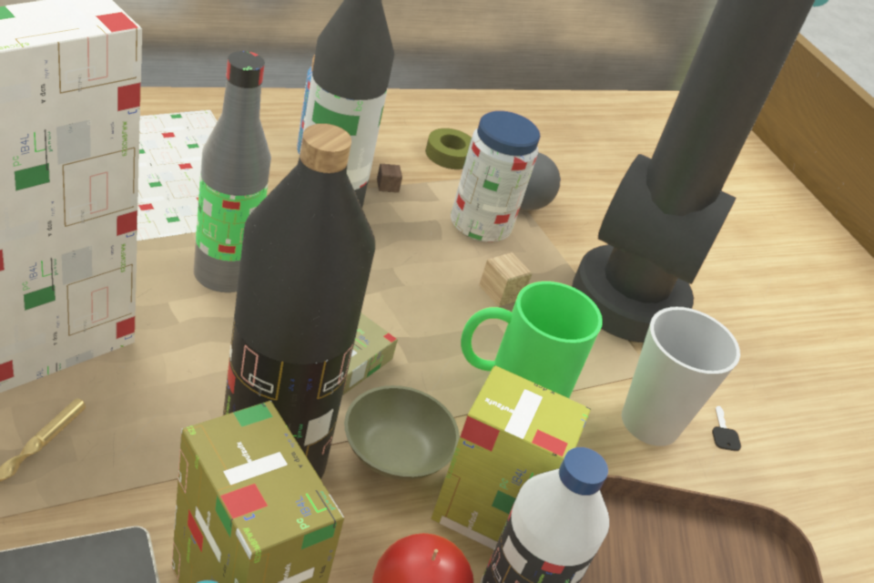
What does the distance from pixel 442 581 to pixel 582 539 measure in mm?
101

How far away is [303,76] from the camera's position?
1.31 meters

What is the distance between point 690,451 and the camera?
0.92m

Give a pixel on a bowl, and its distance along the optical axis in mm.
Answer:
(401,432), 854 mm

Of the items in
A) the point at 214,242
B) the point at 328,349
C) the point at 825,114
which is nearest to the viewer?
the point at 328,349

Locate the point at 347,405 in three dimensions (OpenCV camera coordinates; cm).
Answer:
(-7.8, 10.0, 86.9)

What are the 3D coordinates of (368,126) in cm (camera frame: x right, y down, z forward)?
(-6.8, -16.5, 99.0)

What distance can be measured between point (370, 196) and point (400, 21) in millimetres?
316

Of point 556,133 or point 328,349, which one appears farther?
point 556,133

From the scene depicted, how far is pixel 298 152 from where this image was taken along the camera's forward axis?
1.13m

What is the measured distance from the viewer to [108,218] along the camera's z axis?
761mm

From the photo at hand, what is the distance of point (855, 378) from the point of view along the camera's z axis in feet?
3.45

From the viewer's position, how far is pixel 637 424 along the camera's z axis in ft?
2.98

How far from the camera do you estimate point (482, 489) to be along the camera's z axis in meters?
0.76

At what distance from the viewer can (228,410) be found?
2.444 feet

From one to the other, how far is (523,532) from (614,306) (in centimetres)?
37.5

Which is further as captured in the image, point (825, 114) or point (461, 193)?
point (825, 114)

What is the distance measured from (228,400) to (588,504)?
27.6cm
